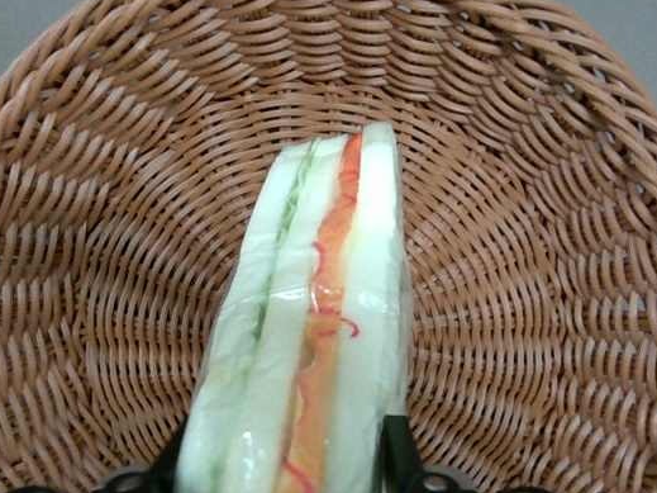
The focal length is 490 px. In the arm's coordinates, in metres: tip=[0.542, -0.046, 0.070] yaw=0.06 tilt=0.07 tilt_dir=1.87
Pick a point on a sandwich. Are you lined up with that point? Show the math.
Sandwich: at (308, 374)
Where the gripper would land: (298, 437)
Gap right in the picture ~ 0.005 m
Gap up in the picture ~ 0.029 m
Picture right, in the arm's axes = (cos(yaw), sin(yaw)) = (cos(0.06), sin(0.06)) = (0.998, 0.060)
Picture up, in the arm's axes = (-sin(yaw), cos(yaw)) = (-0.060, 0.998)
Move = gap right * picture right + gap up * picture up = 0.005 * (0.998, 0.060) + 0.029 * (-0.060, 0.998) = (0.003, 0.029) m
Target = tip + move = (0.542, -0.046) + (0.003, 0.029) = (0.545, -0.017) m
Distance to move = sqrt(0.003**2 + 0.029**2) = 0.029 m
Lined up (within 0.02 m)? 0.029 >= 0.02, so no
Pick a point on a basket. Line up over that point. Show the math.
Basket: at (80, 222)
Where the gripper would land: (298, 437)
Gap right in the picture ~ -0.098 m
Gap up in the picture ~ 0.074 m
Picture right, in the arm's axes = (cos(yaw), sin(yaw)) = (cos(0.06), sin(0.06)) = (0.998, 0.060)
Picture up, in the arm's axes = (-sin(yaw), cos(yaw)) = (-0.060, 0.998)
Move = gap right * picture right + gap up * picture up = -0.098 * (0.998, 0.060) + 0.074 * (-0.060, 0.998) = (-0.102, 0.068) m
Target = tip + move = (0.542, -0.046) + (-0.102, 0.068) = (0.440, 0.022) m
Distance to move = sqrt((-0.102)**2 + 0.068**2) = 0.123 m
Lined up already (within 0.02 m)? 0.123 >= 0.02, so no
